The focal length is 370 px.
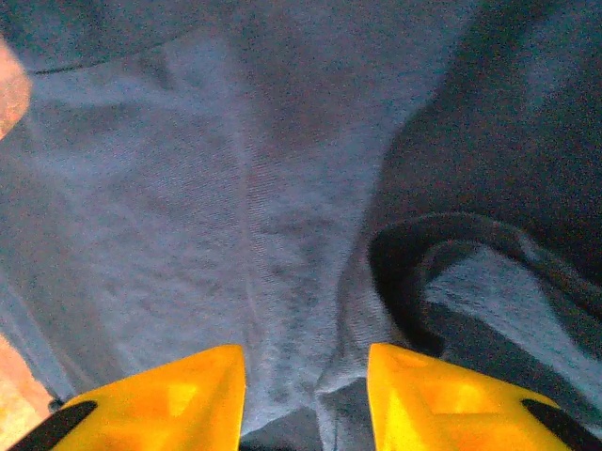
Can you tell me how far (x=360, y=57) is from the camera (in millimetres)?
87

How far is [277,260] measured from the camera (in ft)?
0.436

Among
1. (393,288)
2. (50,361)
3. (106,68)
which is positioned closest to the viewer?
(393,288)

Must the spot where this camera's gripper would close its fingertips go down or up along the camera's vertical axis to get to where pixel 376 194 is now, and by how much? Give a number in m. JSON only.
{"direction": "up", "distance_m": 0.043}

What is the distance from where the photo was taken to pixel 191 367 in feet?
0.253

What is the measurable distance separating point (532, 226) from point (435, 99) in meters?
0.038

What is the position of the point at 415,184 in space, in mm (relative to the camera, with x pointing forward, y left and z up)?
(95, -29, 10)

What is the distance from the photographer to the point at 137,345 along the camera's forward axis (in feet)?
0.769

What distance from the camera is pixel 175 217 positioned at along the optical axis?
0.151 meters

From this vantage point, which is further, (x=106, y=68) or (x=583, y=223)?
(x=106, y=68)

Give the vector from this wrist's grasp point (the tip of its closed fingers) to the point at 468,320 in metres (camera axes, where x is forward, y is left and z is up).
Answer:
(0.001, -0.042, 0.010)

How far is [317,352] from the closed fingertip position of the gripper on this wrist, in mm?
56

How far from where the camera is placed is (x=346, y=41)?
8.7 centimetres

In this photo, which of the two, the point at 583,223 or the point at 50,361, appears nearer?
the point at 583,223

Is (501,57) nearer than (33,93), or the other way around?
(501,57)

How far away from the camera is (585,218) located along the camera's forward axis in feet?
0.263

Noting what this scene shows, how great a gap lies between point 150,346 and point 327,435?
0.411ft

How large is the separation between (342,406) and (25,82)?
0.626 feet

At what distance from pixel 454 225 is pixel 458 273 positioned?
0.041ft

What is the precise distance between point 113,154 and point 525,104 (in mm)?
147

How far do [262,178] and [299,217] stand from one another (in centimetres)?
1.7

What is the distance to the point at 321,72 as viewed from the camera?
0.094 metres

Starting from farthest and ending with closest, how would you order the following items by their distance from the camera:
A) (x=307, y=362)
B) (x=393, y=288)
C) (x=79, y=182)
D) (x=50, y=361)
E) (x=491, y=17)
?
(x=50, y=361)
(x=79, y=182)
(x=307, y=362)
(x=393, y=288)
(x=491, y=17)

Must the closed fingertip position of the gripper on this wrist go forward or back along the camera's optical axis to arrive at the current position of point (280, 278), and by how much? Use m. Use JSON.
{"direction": "forward", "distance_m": 0.043}

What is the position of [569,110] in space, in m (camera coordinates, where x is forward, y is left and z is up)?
(0.072, -0.053, 0.022)

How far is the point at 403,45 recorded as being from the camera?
8.1 cm

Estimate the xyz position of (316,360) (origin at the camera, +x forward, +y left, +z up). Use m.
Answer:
(0.149, -0.005, -0.056)
